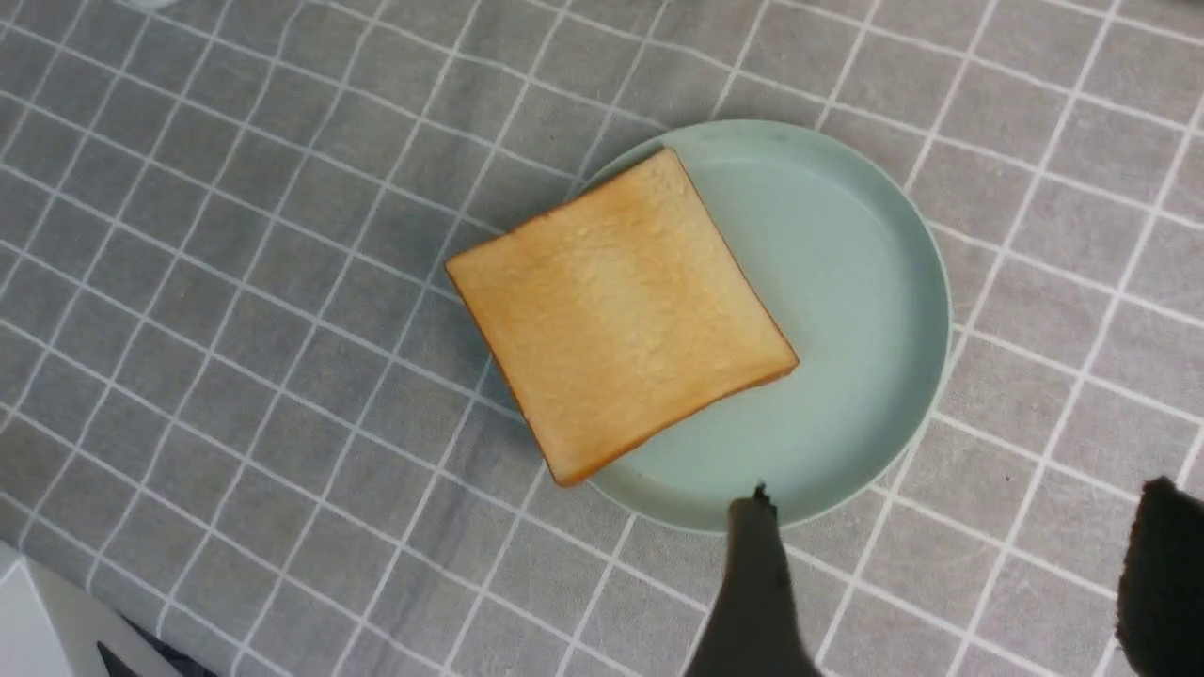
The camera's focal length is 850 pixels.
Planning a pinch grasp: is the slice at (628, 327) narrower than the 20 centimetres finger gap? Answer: Yes.
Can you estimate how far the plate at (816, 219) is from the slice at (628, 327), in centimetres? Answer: Around 10.2 centimetres.
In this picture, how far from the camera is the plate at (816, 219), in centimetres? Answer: Around 38.9 centimetres.
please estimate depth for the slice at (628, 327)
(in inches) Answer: Around 14.4 inches.
